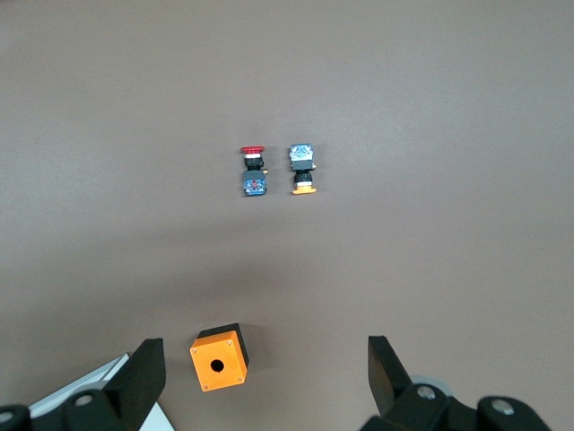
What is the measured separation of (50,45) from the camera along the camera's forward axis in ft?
1.840

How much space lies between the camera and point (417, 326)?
606mm

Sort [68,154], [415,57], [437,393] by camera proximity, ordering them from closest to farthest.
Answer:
1. [437,393]
2. [415,57]
3. [68,154]

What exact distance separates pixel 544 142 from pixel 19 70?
86.9cm

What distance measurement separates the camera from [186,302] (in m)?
0.613

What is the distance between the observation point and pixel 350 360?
2.030ft

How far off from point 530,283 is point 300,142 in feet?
1.516

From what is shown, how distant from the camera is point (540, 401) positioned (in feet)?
2.026

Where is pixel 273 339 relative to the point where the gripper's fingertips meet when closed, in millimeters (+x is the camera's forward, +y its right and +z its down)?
(454, -16, 159)

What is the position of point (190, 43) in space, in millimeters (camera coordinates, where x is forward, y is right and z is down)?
(555, -159, -279)

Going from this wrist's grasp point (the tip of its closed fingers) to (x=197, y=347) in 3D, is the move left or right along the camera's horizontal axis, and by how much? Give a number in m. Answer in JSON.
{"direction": "left", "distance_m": 0.138}

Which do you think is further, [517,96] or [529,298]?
[529,298]

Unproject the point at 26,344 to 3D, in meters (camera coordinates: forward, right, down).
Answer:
(0.631, -0.482, 0.234)

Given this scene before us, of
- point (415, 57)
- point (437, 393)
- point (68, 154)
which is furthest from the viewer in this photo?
point (68, 154)

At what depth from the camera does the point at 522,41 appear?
540 mm

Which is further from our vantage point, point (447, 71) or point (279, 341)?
point (279, 341)

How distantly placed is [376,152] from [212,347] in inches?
16.32

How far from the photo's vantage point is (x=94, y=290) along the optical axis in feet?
2.016

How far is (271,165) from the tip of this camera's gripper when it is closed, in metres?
0.439

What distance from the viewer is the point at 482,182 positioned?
1.872ft

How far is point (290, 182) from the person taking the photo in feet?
1.905

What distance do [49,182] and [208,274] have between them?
1.030 ft

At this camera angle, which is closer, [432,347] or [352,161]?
[352,161]

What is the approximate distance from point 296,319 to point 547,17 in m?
0.629

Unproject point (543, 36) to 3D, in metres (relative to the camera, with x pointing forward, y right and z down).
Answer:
(0.538, 0.397, -0.282)

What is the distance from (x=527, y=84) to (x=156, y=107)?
60.1cm

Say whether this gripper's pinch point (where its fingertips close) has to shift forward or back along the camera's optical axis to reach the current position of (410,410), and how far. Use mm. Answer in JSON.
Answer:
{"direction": "back", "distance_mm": 67}
